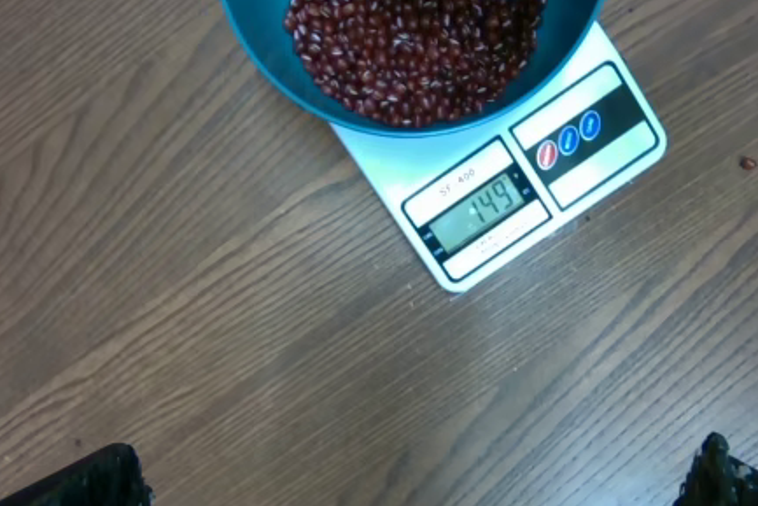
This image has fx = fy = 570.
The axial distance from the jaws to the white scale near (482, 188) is 239mm.
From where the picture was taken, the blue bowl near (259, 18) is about 264mm away.
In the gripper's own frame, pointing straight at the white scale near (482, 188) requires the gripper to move down.
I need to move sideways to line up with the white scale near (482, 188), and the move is 33mm to the right.
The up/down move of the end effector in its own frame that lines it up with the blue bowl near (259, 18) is 64mm up.
